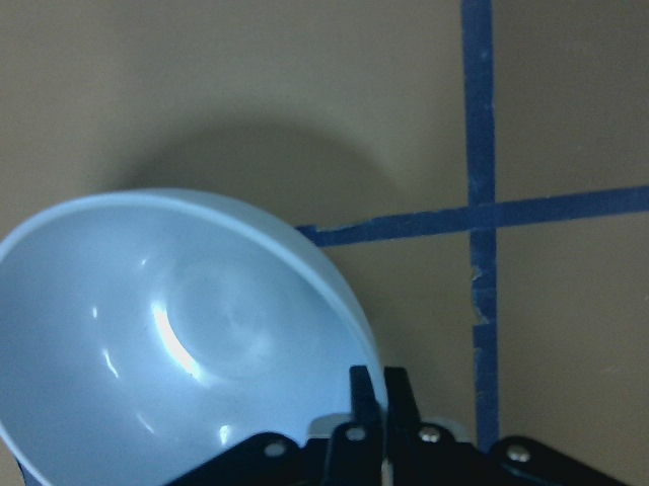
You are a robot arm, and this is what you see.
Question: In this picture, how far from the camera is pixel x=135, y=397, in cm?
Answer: Around 19.5 centimetres

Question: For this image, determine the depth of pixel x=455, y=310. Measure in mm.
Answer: Around 194 millimetres

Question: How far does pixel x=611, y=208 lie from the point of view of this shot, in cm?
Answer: Around 17.2 centimetres

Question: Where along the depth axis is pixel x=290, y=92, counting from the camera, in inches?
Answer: Around 6.6 inches

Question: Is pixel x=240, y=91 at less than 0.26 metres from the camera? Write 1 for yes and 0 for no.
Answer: 1

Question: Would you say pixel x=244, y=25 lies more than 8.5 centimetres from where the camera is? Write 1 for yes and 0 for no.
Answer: 1

